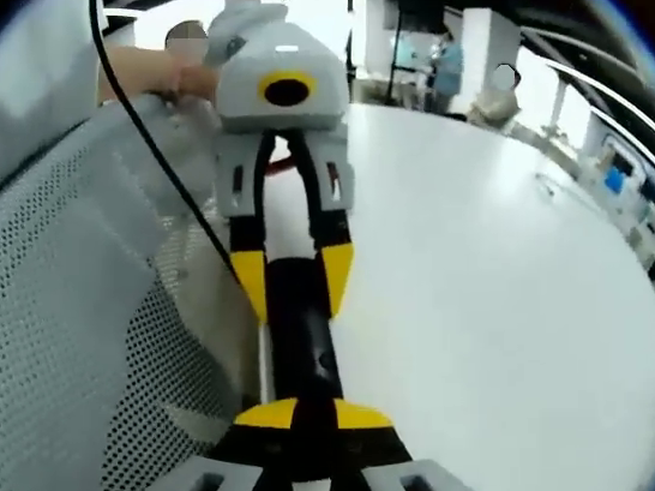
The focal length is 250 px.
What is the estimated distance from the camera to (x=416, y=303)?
0.183m

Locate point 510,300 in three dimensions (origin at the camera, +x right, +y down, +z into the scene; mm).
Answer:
(173, 45, 189)

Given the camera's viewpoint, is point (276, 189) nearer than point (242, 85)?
No

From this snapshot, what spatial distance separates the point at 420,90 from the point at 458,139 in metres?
1.726

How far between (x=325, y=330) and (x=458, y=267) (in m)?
0.145

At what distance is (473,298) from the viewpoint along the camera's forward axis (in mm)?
189

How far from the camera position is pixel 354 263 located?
0.681 feet

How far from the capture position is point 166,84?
149 mm

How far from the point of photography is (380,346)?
155 millimetres

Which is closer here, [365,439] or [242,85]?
[365,439]

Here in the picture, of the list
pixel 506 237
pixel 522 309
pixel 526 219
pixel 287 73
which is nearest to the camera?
pixel 287 73

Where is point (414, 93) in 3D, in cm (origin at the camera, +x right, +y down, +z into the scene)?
(74.5, -131.0, 179.1)

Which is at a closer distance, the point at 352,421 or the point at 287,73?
the point at 352,421

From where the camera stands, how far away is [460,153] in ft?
1.517

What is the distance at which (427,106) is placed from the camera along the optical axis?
6.478 ft

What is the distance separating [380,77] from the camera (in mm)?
1831

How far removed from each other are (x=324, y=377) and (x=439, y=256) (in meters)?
0.159

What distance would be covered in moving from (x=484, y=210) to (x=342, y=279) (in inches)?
10.10

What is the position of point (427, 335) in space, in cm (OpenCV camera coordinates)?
(7.2, 6.2, 16.3)

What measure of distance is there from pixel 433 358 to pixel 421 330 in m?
0.023

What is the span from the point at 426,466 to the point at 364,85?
246.1 centimetres

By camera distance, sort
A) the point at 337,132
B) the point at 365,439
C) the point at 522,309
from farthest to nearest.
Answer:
the point at 522,309 > the point at 337,132 > the point at 365,439

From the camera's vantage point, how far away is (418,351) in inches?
6.04
